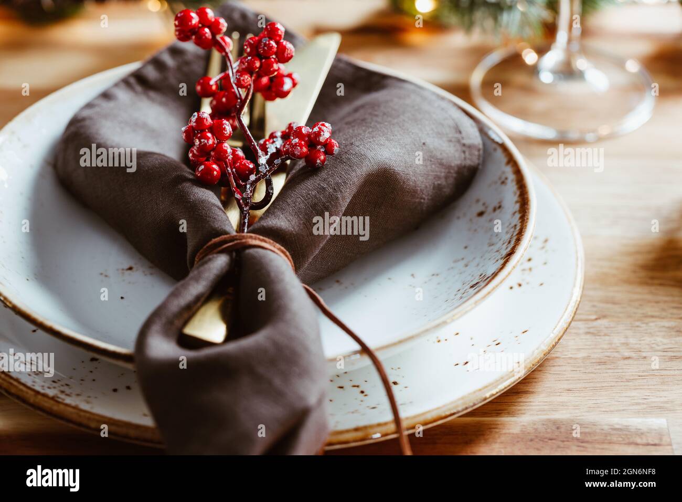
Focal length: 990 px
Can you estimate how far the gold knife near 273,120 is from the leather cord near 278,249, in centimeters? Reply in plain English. Straight-line distance, the leather cord near 278,249 to the gold knife near 273,120: 9.3 centimeters.
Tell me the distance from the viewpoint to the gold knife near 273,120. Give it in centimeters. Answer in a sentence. Looking through the camera, the gold knife near 273,120 is about 42.5 centimeters away.
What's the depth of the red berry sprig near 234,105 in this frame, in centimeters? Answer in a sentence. Looking through the camera, the red berry sprig near 234,105 is about 41.5 centimeters away.
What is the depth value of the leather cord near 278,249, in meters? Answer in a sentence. The leather cord near 278,249 lies at roughly 0.350 meters from the camera.
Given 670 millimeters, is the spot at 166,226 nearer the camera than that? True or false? True.
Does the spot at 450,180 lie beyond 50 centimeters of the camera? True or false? False.
